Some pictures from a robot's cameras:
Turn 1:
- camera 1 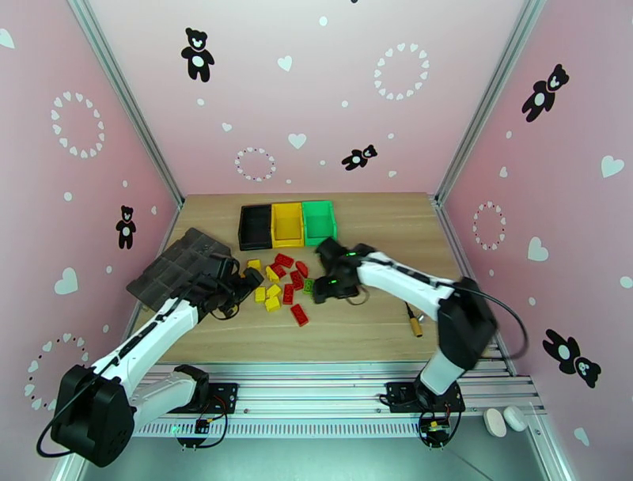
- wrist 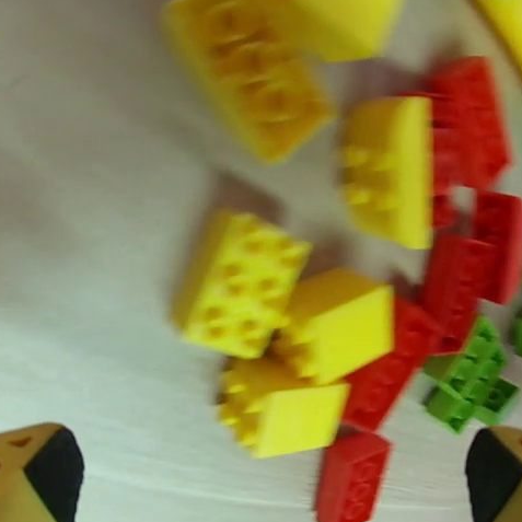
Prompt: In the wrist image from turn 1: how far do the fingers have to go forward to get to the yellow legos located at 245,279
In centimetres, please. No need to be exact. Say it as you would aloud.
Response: Eight centimetres.

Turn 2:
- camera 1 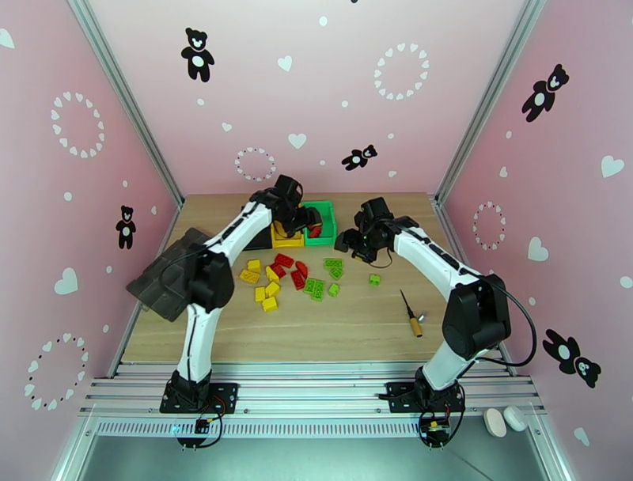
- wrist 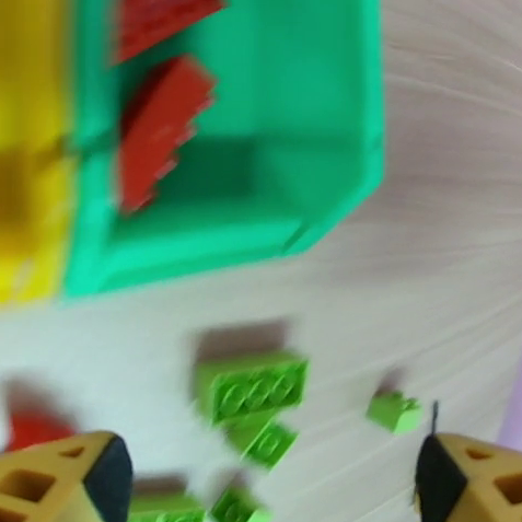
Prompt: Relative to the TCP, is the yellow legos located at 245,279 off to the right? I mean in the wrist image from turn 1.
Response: Nope.

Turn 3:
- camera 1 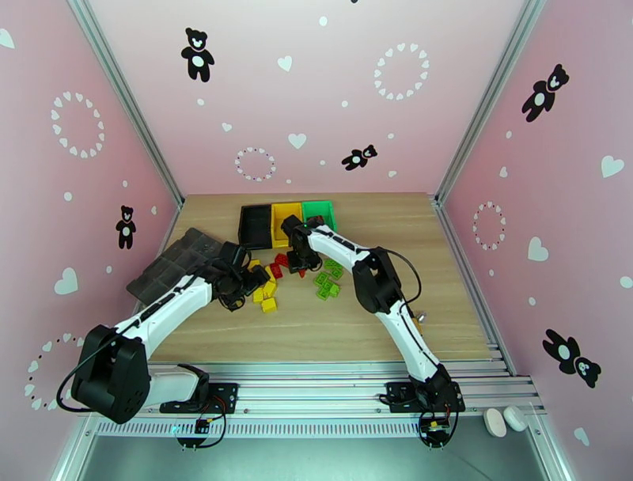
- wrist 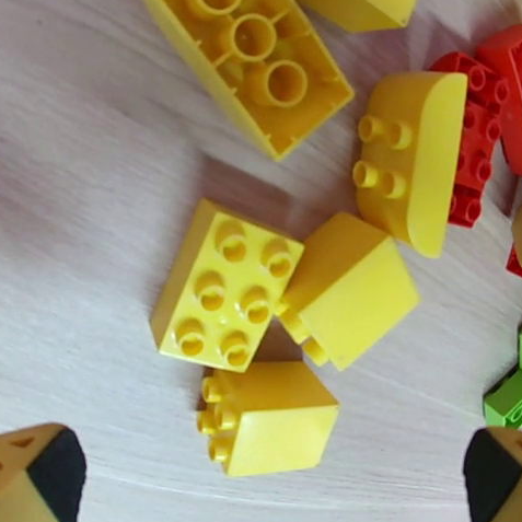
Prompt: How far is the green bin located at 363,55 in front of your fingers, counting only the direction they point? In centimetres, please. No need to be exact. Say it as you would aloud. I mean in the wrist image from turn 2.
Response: Twelve centimetres.

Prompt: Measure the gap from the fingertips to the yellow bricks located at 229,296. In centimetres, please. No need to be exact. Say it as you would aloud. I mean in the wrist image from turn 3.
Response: Six centimetres.

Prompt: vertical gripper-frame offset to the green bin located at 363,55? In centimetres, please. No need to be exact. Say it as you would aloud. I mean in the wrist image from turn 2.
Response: Seven centimetres up.

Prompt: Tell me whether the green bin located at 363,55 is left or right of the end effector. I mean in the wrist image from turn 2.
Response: Right.

